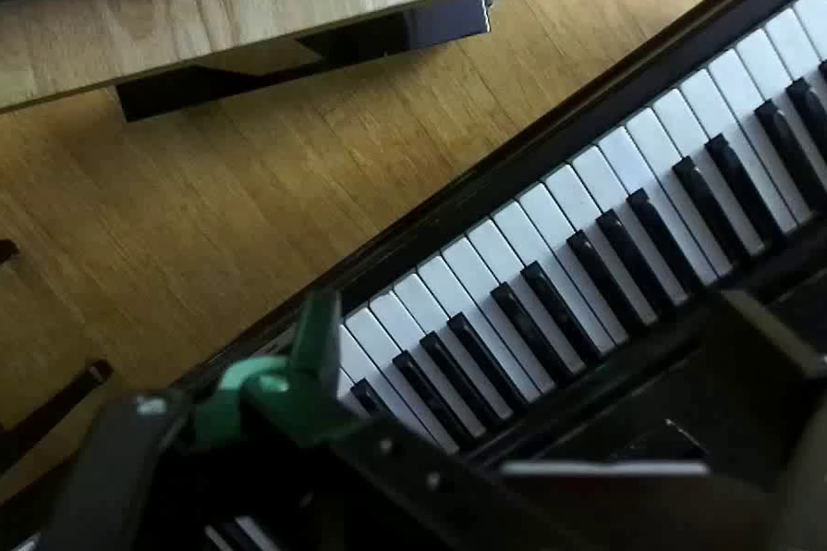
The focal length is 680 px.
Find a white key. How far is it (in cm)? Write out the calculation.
Location: (657, 148)
Opposite edges: (638, 113), (719, 275)
Size in pixels = sqrt((719 - 638)^2 + (275 - 113)^2) = 181 px
Physical size: about 14.1 cm
Distance = focal length * physical size / size in pixels = 680 * 14.1 / 181 = 53.0 cm
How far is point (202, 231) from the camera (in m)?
1.28
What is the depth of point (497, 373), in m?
0.54
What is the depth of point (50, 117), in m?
1.26
